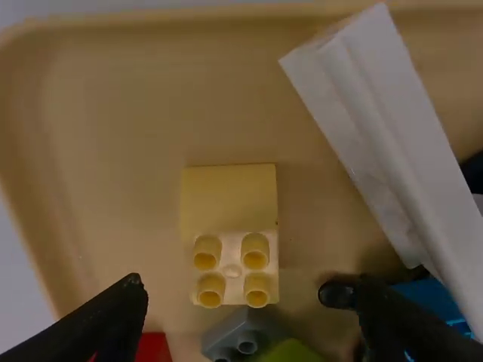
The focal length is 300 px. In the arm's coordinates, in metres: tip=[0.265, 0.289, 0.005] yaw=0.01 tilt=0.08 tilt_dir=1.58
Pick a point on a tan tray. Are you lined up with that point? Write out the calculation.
Tan tray: pixel (116, 101)
Where the gripper would land: (249, 279)
Gap right in the picture ≈ -0.044 m
Gap up in the picture ≈ 0.057 m
Picture right, in the arm's axes = (cos(yaw), sin(yaw)) = (cos(0.01), sin(0.01)) = (1.000, 0.010)
Picture up, in the arm's axes = (-sin(yaw), cos(yaw)) = (-0.010, 1.000)
Move = gap right × picture right + gap up × picture up = -0.044 × (1.000, 0.010) + 0.057 × (-0.010, 1.000) = (-0.045, 0.057) m
Goal = tip + move = (0.265, 0.289) + (-0.045, 0.057) = (0.220, 0.346) m
Length of the move = √((-0.045)² + 0.057²) = 0.073 m
Lined up (within 0.02 m)? 0.073 ≥ 0.02, so no
